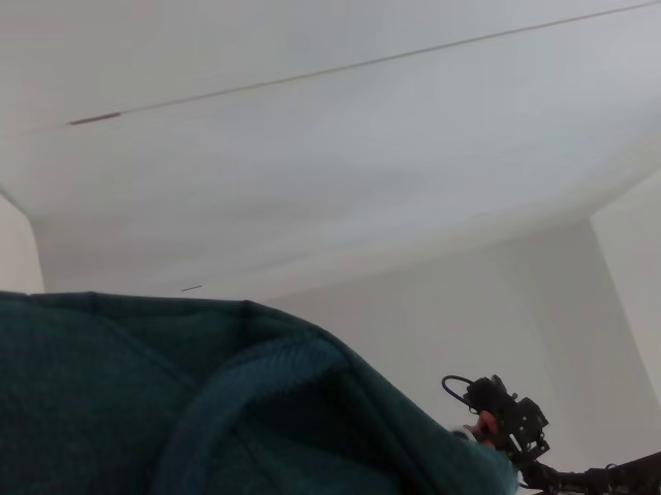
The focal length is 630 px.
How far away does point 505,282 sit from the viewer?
181.3 centimetres

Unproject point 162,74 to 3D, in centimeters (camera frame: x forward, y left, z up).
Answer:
(53.0, 13.5, 14.7)

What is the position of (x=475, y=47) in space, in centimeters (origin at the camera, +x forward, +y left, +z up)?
(63.6, -15.2, 20.4)

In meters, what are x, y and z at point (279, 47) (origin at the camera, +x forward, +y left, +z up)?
(0.540, 0.038, 0.173)

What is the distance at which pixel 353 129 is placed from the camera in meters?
0.742

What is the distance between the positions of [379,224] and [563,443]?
95.4cm

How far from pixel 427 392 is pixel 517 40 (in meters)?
1.219

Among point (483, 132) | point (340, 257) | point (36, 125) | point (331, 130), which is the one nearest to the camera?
point (36, 125)

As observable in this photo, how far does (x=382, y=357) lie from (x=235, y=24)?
1319 mm

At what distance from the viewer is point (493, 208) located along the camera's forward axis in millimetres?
1354

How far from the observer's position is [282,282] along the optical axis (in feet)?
4.879

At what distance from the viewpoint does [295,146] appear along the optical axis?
0.745 meters

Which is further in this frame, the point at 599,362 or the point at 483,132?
the point at 599,362

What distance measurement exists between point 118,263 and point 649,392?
1538mm

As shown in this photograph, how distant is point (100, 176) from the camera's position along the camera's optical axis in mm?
681

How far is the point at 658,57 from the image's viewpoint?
0.787 metres

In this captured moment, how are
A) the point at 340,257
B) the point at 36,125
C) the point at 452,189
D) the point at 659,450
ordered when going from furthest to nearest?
the point at 659,450, the point at 340,257, the point at 452,189, the point at 36,125

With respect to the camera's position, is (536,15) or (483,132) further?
(483,132)

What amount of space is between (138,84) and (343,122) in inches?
10.00

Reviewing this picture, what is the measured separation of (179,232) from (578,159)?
28.35 inches

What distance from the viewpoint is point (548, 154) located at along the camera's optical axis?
1.064 m

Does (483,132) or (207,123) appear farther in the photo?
(483,132)

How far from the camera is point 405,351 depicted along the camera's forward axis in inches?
67.70
